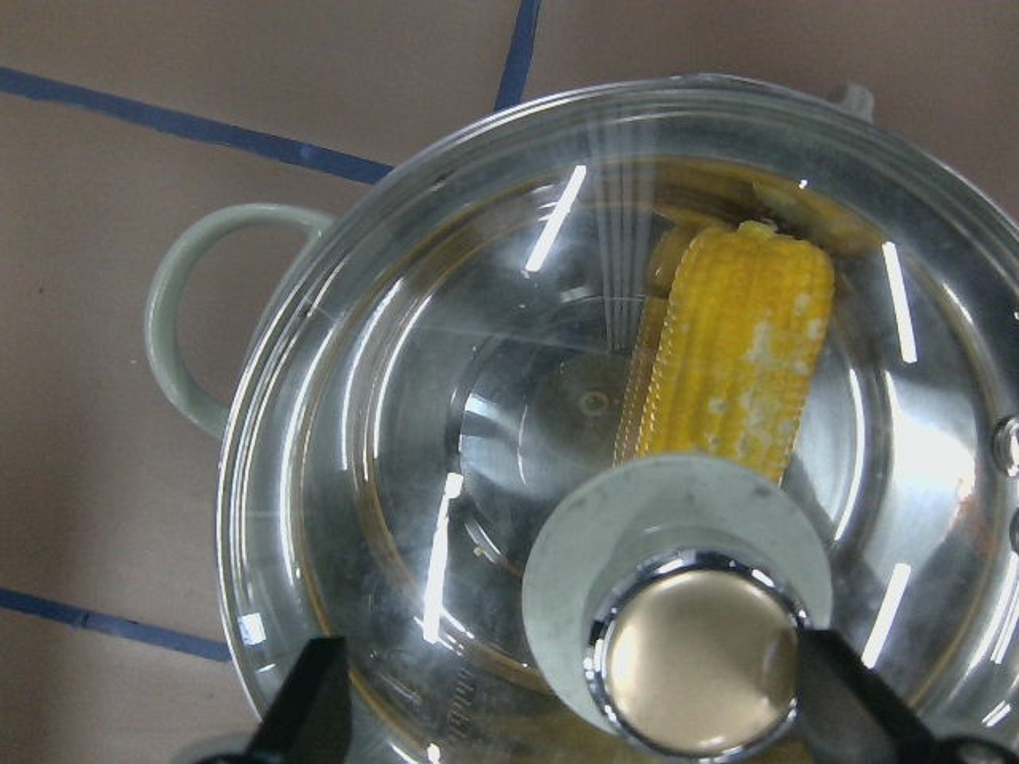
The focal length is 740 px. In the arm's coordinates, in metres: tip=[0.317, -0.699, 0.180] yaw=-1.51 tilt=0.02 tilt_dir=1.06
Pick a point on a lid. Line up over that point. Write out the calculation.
Lid: at (430, 397)
Where the gripper would land: (566, 644)
Error right in the image ≈ -0.045 m
Error up in the image ≈ 0.042 m
Image right, in the arm's axes = (cos(yaw), sin(yaw)) = (cos(-1.51), sin(-1.51)) = (0.061, -0.998)
Image up, in the arm's axes = (-sin(yaw), cos(yaw)) = (0.998, 0.061)
Move = error right × image right + error up × image up = -0.045 × (0.061, -0.998) + 0.042 × (0.998, 0.061) = (0.039, 0.047) m
New position = tip + move = (0.317, -0.699) + (0.039, 0.047) = (0.356, -0.652) m
Length of the move = √(0.039² + 0.047²) = 0.061 m
Lined up to begin with (within 0.02 m)? 0.061 ≥ 0.02, so no
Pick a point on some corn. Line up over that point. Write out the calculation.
Corn: at (749, 311)
Where the gripper would land: (566, 644)
Error right in the image ≈ 0.061 m
Error up in the image ≈ 0.070 m
Image right, in the arm's axes = (cos(yaw), sin(yaw)) = (cos(-1.51), sin(-1.51)) = (0.061, -0.998)
Image up, in the arm's axes = (-sin(yaw), cos(yaw)) = (0.998, 0.061)
Move = error right × image right + error up × image up = 0.061 × (0.061, -0.998) + 0.070 × (0.998, 0.061) = (0.074, -0.057) m
New position = tip + move = (0.317, -0.699) + (0.074, -0.057) = (0.391, -0.756) m
Length of the move = √(0.074² + (-0.057)²) = 0.093 m
Lined up to begin with (within 0.02 m)? 0.093 ≥ 0.02, so no
